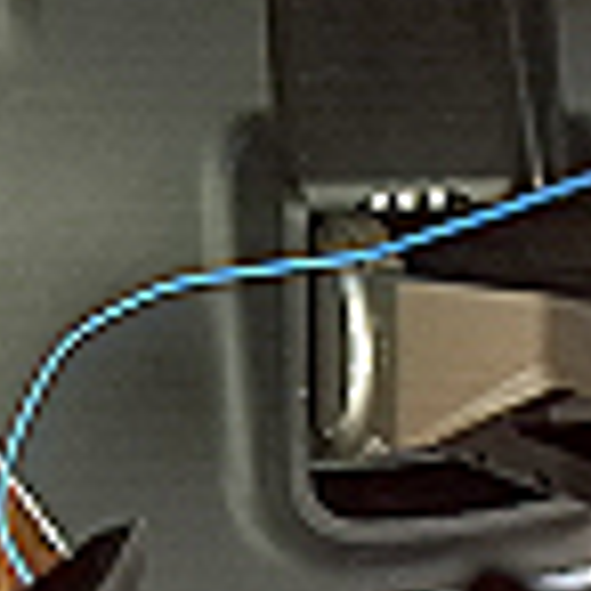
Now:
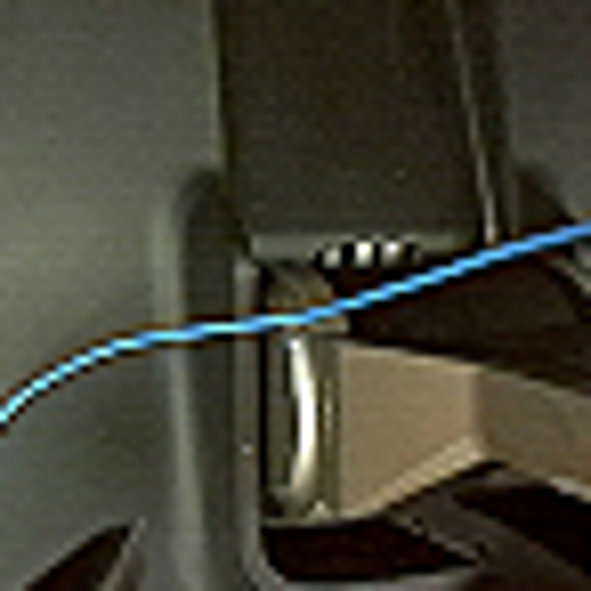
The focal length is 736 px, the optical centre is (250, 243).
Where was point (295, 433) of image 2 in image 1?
[347, 371]
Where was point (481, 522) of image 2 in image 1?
[546, 452]
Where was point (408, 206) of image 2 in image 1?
[456, 151]
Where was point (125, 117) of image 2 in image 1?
[174, 59]
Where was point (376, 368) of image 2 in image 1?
[436, 302]
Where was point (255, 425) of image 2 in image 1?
[304, 367]
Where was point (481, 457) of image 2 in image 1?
[551, 384]
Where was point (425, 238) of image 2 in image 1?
[471, 185]
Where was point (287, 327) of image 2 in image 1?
[343, 267]
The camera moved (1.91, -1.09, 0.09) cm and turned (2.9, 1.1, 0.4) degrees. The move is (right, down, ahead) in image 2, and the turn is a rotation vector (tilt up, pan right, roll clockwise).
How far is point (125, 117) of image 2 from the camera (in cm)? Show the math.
In image 1: (174, 59)
Lens distortion: small
Without the rotation = (174, 59) rotated by (-2.9, -1.1, -0.4) degrees = (159, 98)
Shift in x = 159 − 125 = 34 px
Pixels from centre = 159 − 250 = -91 px
Depth = (focal length × move right − pixels from centre × move ahead) ÷ shift = (736 × 1.91 − (-91) × 0.09) ÷ 34 = (1405.76 − (-8.19)) ÷ 34 = 1413.95 ÷ 34 = 41.6 cm
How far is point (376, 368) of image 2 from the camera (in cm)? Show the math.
In image 1: (436, 302)
Lens distortion: small
Without the rotation = (436, 302) rotated by (-2.9, -1.1, -0.4) degrees = (423, 338)
Shift in x = 423 − 376 = 47 px
Pixels from centre = 423 − 250 = 173 px
Depth = (focal length × move right − pixels from centre × move ahead) ÷ shift = (736 × 1.91 − 173 × 0.09) ÷ 47 = (1405.76 − 15.57) ÷ 47 = 1390.19 ÷ 47 = 29.6 cm
